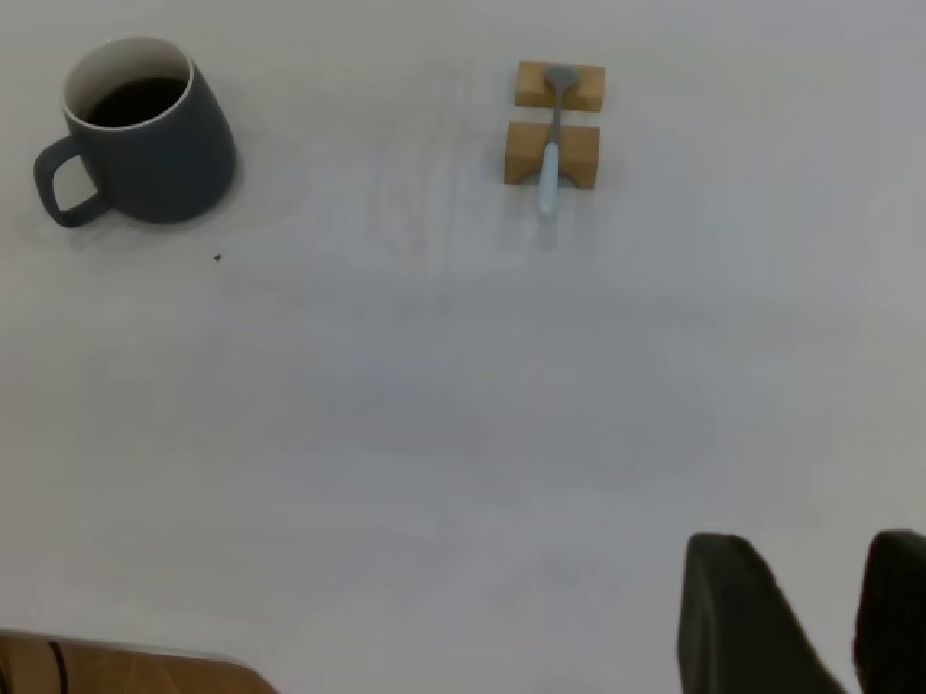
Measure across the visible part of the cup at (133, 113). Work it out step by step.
True span ≈ 10.9 cm
Opposite edges: (130, 38), (138, 218)
Apparent span = √((138 − 130)² + (218 − 38)²) = 180 px
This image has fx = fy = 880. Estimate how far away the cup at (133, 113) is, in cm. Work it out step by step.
Distance = focal length × true span / apparent span = 880 × 10.9 / 180 = 53.3 cm
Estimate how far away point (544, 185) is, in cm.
55.0
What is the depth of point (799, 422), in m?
0.501
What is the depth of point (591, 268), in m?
0.552
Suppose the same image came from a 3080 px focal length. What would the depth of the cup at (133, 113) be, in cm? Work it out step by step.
Distance = focal length × true span / apparent span = 3080 × 10.9 / 180 = 186.5 cm
